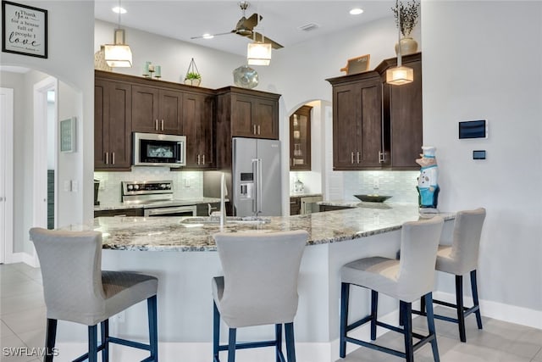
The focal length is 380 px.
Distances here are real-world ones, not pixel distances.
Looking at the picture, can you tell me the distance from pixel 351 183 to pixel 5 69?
4.98 m

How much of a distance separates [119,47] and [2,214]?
12.3 ft

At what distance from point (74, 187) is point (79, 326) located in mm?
2034

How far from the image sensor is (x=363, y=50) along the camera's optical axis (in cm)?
505

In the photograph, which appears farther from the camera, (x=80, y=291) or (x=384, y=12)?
(x=384, y=12)

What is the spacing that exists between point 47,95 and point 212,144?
2.35 meters

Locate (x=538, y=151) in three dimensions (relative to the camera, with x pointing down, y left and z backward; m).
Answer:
(-0.24, -2.16, -3.08)

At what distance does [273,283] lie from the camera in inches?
71.4

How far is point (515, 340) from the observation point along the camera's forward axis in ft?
9.48

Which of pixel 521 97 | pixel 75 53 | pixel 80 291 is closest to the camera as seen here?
pixel 80 291

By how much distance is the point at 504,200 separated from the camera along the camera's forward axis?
10.7 feet

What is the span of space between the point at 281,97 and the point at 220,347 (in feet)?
15.2

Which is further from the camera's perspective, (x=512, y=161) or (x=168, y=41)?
(x=168, y=41)

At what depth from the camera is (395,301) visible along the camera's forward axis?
3145mm

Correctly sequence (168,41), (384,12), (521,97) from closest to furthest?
(521,97)
(384,12)
(168,41)

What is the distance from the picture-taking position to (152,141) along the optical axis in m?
4.96

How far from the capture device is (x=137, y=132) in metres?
4.85

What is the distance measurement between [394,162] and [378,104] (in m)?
0.71

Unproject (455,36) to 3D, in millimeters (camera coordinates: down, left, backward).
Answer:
(-1341, -1716, -3553)

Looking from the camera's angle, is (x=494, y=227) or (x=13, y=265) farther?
(x=13, y=265)

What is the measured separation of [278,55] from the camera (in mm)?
6137

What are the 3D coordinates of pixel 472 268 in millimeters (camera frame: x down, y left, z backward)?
(680, -1573, -2971)

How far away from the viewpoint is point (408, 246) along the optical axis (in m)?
2.21
